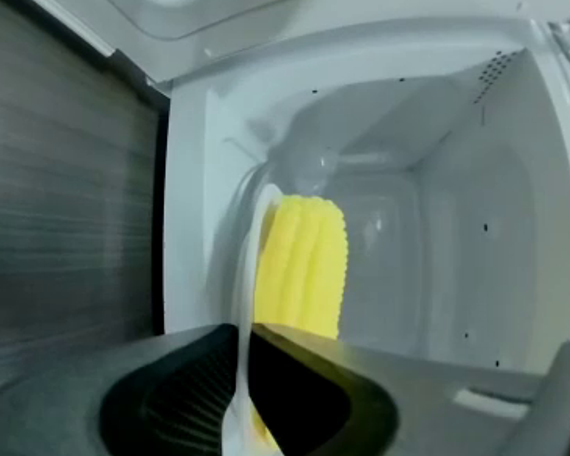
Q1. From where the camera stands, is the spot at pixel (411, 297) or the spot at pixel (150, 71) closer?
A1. spot at pixel (150, 71)

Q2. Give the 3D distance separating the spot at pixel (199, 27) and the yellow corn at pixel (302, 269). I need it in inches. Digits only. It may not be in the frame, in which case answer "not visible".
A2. 5.1

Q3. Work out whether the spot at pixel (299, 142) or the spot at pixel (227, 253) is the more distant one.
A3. spot at pixel (299, 142)

